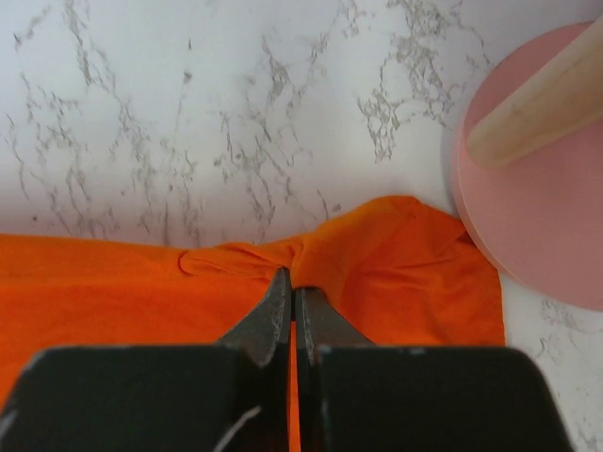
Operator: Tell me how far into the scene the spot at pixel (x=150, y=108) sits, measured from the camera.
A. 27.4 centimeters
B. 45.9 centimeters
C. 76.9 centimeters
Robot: A.
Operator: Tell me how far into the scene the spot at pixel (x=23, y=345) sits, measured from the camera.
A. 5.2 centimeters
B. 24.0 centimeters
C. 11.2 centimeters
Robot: B.
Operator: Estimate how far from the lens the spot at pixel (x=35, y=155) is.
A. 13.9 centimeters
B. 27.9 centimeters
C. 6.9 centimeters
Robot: B.
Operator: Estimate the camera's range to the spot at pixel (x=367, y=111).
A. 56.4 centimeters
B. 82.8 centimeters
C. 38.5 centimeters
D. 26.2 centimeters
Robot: D.
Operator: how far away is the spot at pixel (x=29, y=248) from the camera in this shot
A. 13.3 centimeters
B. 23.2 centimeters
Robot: B.
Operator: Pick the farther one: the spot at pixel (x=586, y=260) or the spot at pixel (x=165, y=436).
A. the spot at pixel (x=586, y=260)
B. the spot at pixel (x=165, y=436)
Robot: A.
